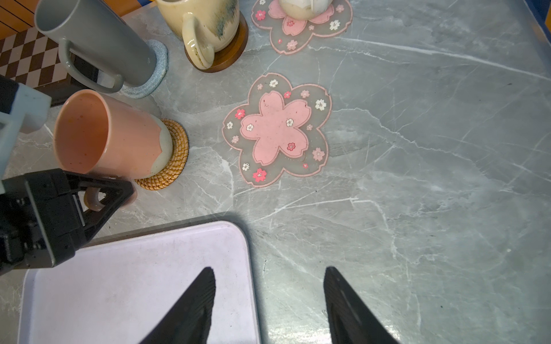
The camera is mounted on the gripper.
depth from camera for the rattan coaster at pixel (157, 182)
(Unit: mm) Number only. 290
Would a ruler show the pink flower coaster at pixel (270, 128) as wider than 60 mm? yes
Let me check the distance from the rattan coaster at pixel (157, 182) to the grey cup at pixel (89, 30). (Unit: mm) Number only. 198
